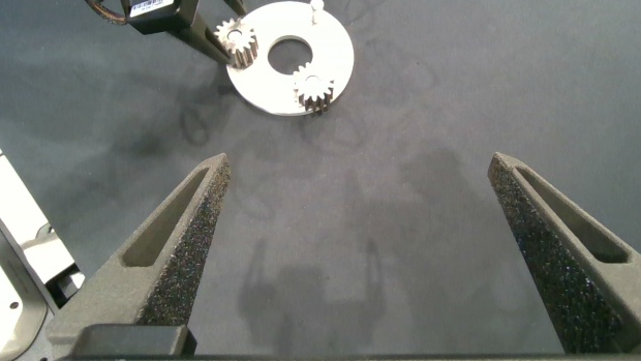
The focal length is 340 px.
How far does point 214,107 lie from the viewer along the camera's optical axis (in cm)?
35.4

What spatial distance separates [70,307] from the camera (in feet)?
0.229

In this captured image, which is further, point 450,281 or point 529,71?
point 529,71

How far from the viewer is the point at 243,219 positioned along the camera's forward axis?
1.073ft

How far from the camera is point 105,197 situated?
1.080 feet

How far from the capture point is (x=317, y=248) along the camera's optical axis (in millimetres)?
322

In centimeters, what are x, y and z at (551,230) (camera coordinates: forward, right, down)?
(8.6, 6.1, 1.3)

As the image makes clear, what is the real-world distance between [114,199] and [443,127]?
341 mm

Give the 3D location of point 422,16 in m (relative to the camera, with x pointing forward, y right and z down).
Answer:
(0.388, 0.119, -0.193)

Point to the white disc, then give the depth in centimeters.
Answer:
(335, 62), 36.2 centimeters

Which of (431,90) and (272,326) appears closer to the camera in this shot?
(272,326)

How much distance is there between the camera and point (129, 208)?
32.7 centimetres

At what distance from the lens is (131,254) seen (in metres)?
0.082

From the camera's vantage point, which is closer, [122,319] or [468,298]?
[122,319]

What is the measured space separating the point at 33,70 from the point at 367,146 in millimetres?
361

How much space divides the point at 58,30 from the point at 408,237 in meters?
0.436

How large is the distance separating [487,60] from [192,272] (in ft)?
1.304

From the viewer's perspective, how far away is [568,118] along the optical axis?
36.2 centimetres
